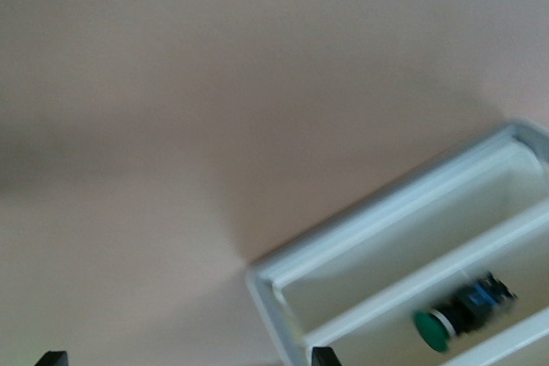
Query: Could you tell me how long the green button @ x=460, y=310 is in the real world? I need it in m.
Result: 0.083m.
